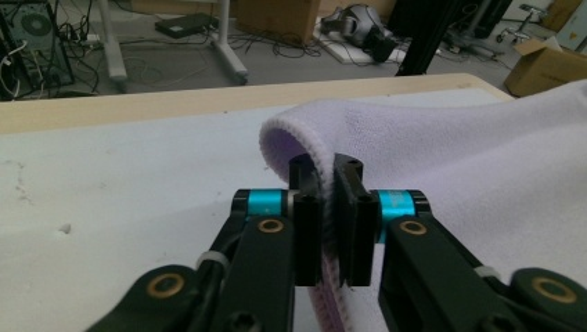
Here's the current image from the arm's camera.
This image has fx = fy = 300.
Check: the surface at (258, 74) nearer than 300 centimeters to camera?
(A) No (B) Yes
B
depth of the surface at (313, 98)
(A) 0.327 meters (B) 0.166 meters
A
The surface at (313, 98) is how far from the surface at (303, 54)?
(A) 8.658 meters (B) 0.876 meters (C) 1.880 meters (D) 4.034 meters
C
